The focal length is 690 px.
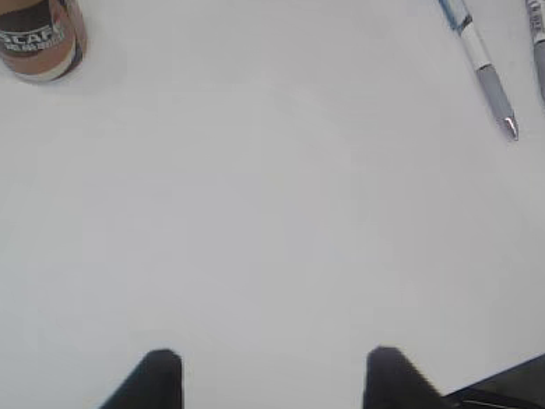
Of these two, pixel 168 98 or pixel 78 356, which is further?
pixel 168 98

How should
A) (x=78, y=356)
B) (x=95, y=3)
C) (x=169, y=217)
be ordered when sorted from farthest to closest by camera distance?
(x=95, y=3), (x=169, y=217), (x=78, y=356)

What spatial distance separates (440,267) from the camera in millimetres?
437

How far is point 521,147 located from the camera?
46.5 centimetres

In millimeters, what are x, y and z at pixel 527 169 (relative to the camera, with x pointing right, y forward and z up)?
(169, 461, 23)

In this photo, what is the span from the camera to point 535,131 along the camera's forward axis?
46.9cm

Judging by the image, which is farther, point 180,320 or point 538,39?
point 538,39

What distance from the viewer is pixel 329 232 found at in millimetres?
436

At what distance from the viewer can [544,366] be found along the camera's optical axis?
4.111ft

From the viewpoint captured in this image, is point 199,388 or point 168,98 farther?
point 168,98

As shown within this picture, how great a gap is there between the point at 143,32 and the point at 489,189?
0.824 feet

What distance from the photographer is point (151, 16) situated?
1.521 ft

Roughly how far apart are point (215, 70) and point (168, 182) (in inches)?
3.29

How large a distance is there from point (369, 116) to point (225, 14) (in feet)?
0.393

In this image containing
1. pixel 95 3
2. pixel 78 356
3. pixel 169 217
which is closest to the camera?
pixel 78 356

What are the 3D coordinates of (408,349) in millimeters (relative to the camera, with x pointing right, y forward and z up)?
(83, 421, -89)

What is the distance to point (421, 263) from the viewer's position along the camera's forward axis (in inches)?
17.19

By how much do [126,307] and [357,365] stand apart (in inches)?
5.64

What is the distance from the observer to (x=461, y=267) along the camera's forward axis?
0.438 metres

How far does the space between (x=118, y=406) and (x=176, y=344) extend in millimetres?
318

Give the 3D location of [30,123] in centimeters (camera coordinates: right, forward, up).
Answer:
(-15.3, 43.5, 5.1)

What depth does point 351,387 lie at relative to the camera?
0.412m

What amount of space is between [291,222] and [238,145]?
6.1cm
